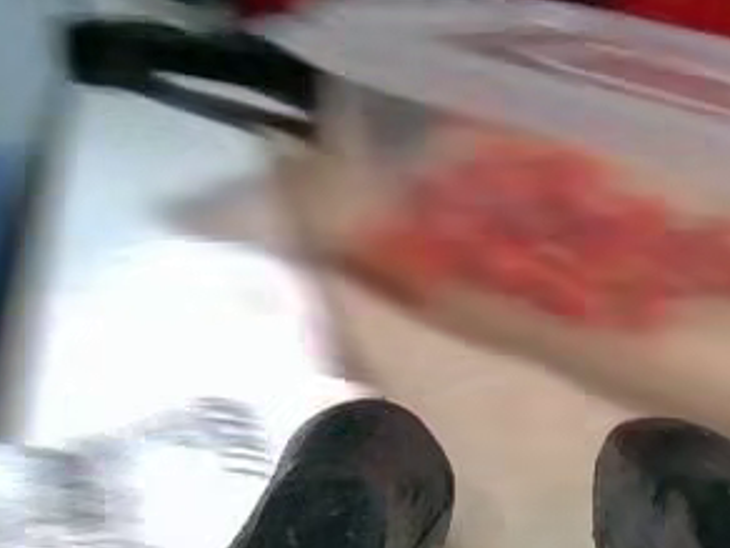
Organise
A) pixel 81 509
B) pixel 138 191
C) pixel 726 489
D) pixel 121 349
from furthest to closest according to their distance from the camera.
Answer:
1. pixel 138 191
2. pixel 121 349
3. pixel 81 509
4. pixel 726 489

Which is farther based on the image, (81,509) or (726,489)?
(81,509)

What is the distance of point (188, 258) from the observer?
9.53 inches

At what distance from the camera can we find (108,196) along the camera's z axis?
10.88 inches

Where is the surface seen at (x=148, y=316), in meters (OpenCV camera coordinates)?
(-0.044, 0.009, 0.211)

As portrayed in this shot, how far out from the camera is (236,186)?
29.8cm

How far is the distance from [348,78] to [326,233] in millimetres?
48

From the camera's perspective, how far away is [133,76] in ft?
1.266

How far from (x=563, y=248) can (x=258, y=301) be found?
69 millimetres

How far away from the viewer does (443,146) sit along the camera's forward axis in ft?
0.658

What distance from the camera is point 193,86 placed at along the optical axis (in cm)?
37.7

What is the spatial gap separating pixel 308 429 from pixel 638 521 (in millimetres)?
33

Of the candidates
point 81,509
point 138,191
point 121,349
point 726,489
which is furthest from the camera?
point 138,191

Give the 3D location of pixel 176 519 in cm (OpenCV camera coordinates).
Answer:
(-2.7, 3.5, 14.5)

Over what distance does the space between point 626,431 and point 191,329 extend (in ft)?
0.410

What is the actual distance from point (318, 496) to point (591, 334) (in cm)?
13.4

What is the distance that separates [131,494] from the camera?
14.8cm

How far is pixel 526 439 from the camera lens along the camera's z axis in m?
0.183

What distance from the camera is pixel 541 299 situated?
0.205m

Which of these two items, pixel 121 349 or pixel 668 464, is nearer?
pixel 668 464

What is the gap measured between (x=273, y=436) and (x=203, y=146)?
182 millimetres

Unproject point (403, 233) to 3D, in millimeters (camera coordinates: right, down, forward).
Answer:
(9, -9, 223)
